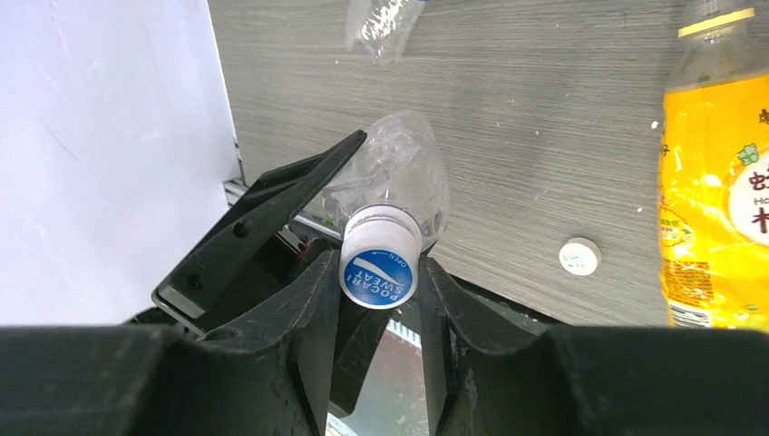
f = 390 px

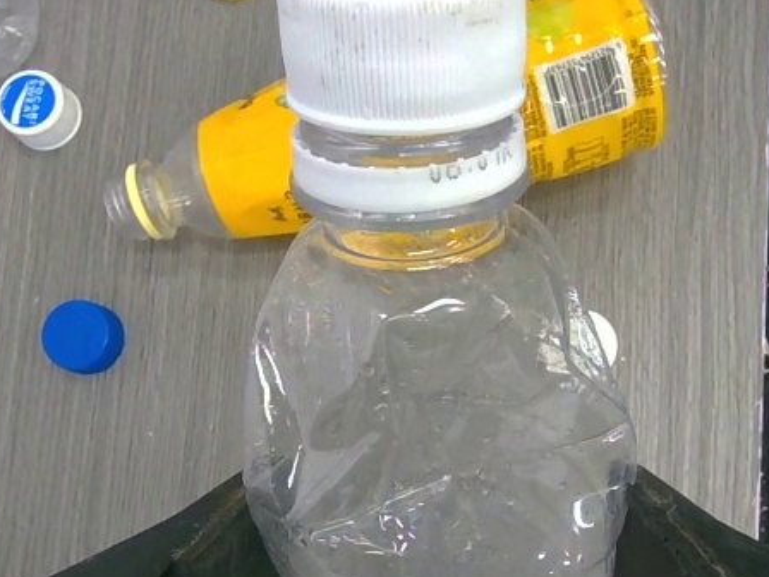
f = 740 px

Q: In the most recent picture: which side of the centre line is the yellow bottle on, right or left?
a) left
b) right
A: a) left
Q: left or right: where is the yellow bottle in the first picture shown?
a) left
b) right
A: b) right
